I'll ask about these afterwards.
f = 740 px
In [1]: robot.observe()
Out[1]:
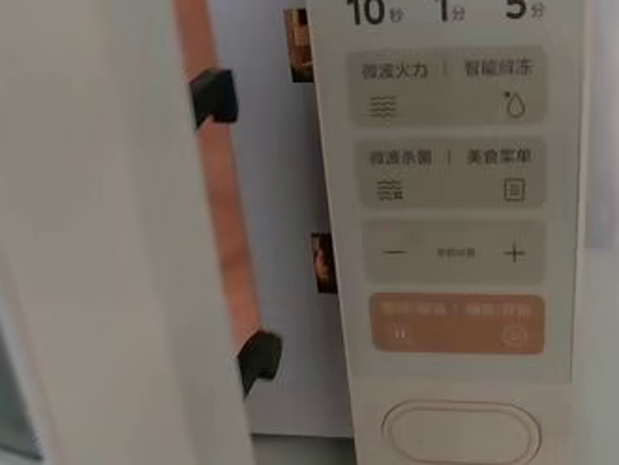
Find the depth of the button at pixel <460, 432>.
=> roughly 10.2 inches
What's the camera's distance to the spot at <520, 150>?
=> roughly 8.4 inches
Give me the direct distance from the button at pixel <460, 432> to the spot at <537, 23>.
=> roughly 5.6 inches
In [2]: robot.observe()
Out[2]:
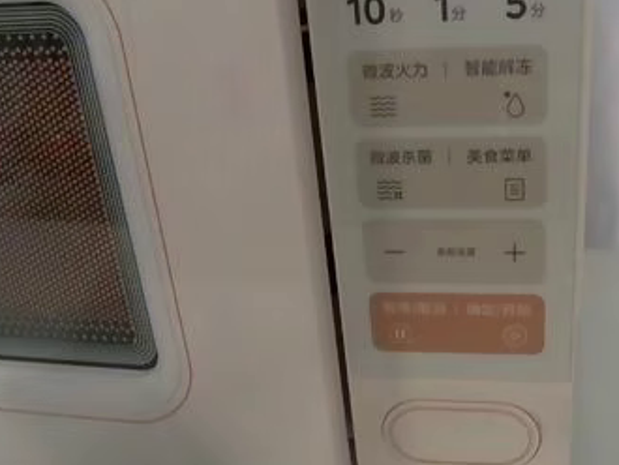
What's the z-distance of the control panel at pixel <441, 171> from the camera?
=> roughly 8.8 inches
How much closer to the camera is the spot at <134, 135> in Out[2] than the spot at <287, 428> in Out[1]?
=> 2.6 inches
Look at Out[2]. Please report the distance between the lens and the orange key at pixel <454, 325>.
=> roughly 9.5 inches
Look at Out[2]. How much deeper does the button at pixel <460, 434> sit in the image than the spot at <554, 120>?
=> roughly 2.0 inches
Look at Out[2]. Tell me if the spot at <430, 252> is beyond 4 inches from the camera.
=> yep
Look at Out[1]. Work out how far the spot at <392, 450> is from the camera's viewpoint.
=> roughly 10.6 inches
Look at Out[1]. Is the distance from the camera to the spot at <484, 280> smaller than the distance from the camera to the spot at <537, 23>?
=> nope
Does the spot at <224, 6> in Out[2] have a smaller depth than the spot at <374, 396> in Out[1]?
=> yep
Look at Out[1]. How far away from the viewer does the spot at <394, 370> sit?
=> roughly 10.0 inches
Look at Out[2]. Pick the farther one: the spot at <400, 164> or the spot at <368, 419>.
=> the spot at <368, 419>
